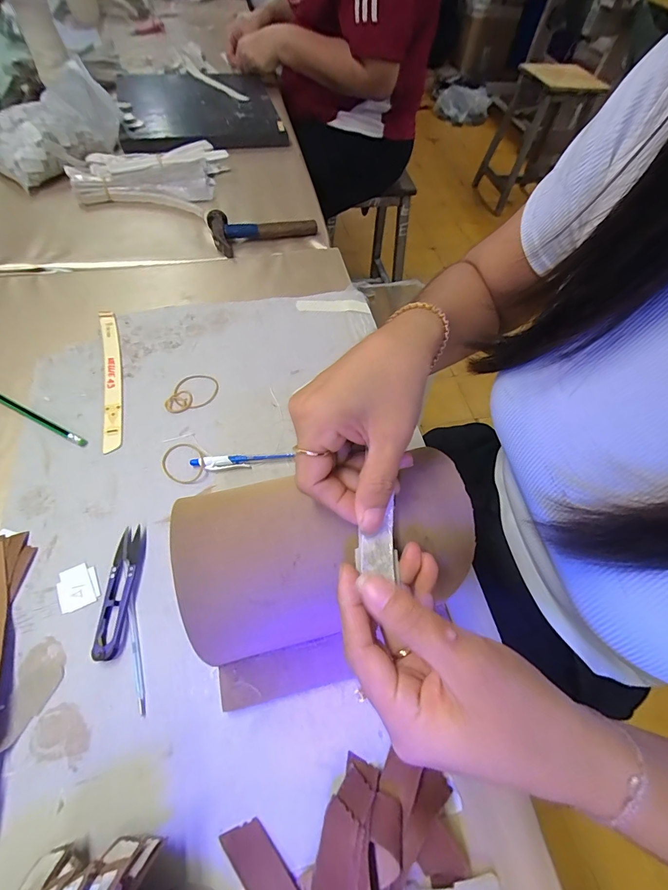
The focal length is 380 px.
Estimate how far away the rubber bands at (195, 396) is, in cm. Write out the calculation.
Edges: (164, 402), (219, 387)
True size: about 6.3 cm
Size in pixels = sqrt((219 - 164)^2 + (402 - 387)^2) = 57 px
Distance from the camera = focal length * true size / size in pixels = 380 * 6.3 / 57 = 42.0 cm
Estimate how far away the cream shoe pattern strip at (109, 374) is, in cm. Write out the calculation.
Edges: (109, 312), (113, 451)
True size: about 15.6 cm
Size in pixels = sqrt((113 - 109)^2 + (451 - 312)^2) = 139 px
Distance from the camera = focal length * true size / size in pixels = 380 * 15.6 / 139 = 42.6 cm
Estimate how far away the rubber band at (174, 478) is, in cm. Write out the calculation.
Edges: (162, 457), (204, 457)
True size: about 4.2 cm
Size in pixels = 204 - 162 = 42 px
Distance from the camera = focal length * true size / size in pixels = 380 * 4.2 / 42 = 38.0 cm
